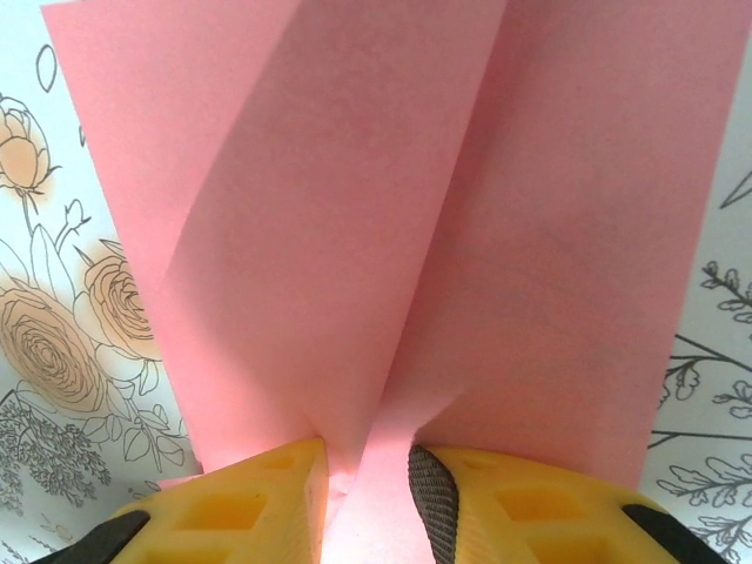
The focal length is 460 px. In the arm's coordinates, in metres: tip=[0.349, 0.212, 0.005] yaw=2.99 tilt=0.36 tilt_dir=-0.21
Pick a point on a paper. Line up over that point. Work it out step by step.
Paper: at (389, 212)
Spot straight below the gripper: (385, 456)
Gap right in the image ~ 0.002 m
Gap up in the image ~ 0.052 m
Image right, in the arm's axes = (cos(yaw), sin(yaw)) = (cos(2.99), sin(2.99)) = (-0.989, 0.151)
Image up, in the arm's axes = (-sin(yaw), cos(yaw)) = (-0.151, -0.989)
Move = gap right * image right + gap up * image up = 0.002 * (-0.989, 0.151) + 0.052 * (-0.151, -0.989) = (-0.010, -0.051) m
Target = tip + move = (0.349, 0.212) + (-0.010, -0.051) = (0.339, 0.161) m
Distance to move = sqrt((-0.010)**2 + (-0.051)**2) = 0.052 m
Lined up before moving (within 0.02 m)? 0.052 >= 0.02, so no
